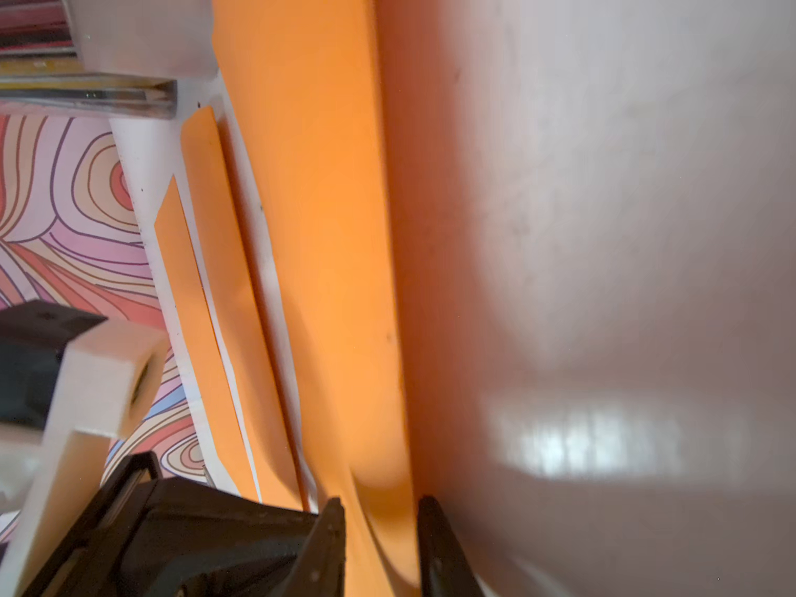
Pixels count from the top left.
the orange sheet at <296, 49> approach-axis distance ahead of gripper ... 1.0 inches
